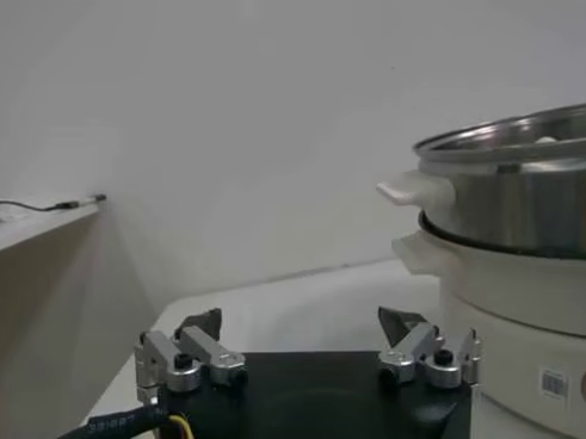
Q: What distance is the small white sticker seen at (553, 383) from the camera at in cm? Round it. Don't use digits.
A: Twenty-seven centimetres
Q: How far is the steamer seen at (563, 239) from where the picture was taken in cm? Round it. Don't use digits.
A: Twenty-four centimetres
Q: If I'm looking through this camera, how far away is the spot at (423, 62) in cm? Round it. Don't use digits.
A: Sixty-four centimetres
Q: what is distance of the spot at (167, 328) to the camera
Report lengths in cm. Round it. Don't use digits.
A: Sixty-two centimetres
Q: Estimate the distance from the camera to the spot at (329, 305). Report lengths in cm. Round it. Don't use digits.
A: Fifty-nine centimetres
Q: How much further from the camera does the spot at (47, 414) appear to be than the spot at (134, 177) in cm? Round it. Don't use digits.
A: Thirteen centimetres
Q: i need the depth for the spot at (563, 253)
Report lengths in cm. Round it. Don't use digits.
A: Twenty-five centimetres
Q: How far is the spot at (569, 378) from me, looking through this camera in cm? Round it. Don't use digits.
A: Twenty-seven centimetres
